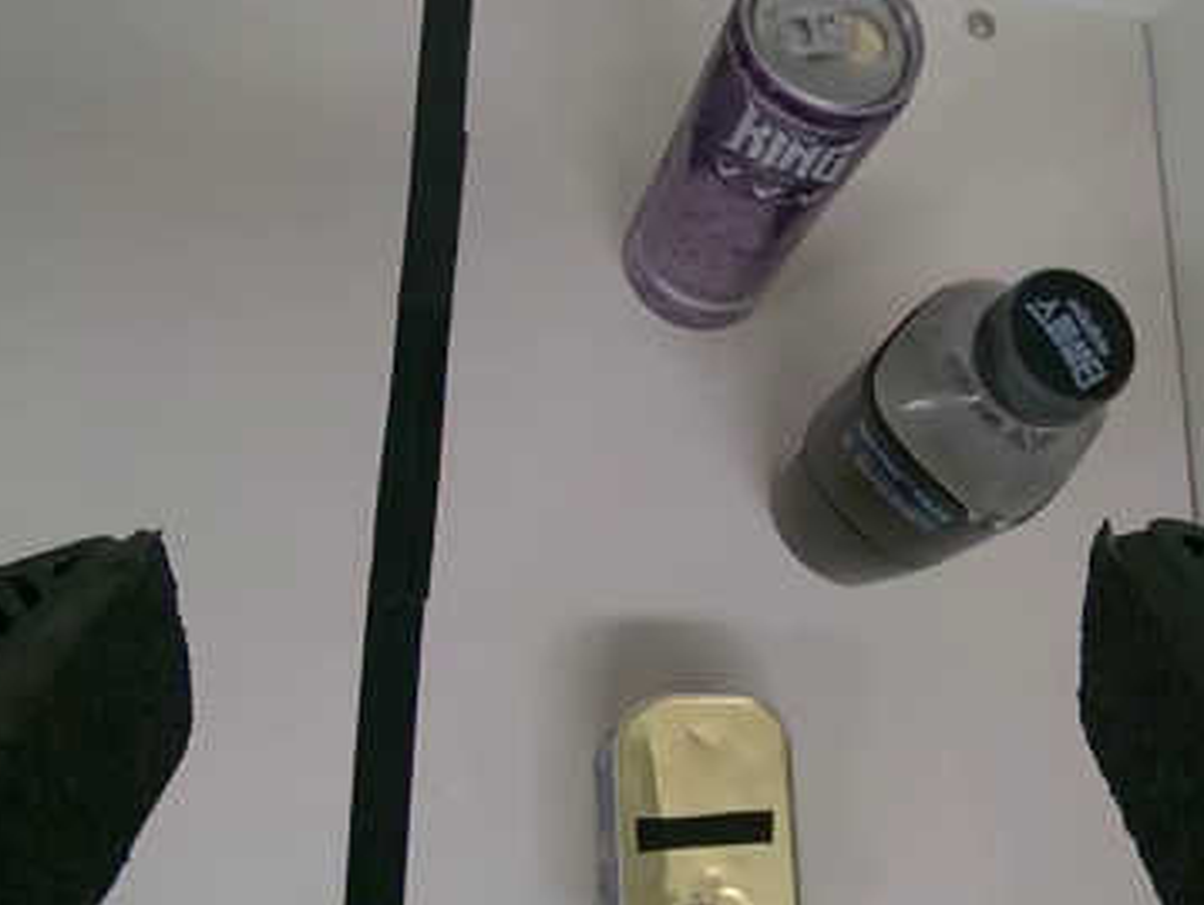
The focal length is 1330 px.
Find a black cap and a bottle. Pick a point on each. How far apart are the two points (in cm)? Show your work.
Black cap: at (1050, 344), depth ≈ 34.4 cm
Bottle: at (963, 428), depth ≈ 36.7 cm
Difference in the image plane ≈ 2.8 cm
Depth difference = 36.7 − 34.4 = 2.3 cm
Straight-line distance = √(difference in the image plane² + depth difference²) = √(2.8² + 2.3²) = 3.6 cm
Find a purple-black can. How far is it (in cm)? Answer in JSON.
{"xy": [812, 68], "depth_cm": 36.6}
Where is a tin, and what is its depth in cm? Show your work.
Location: (694, 782)
Opposite edges: (601, 872), (795, 860)
Size in pixels = √((795 − 601)² + (872 − 860)²) = 194 px
Real size ≈ 5.9 cm
Depth = focal length × real size ÷ size in pixels = 1330 × 5.9 ÷ 194 = 40.4 cm
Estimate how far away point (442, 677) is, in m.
0.44
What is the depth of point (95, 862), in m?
0.10
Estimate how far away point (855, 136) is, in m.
0.38
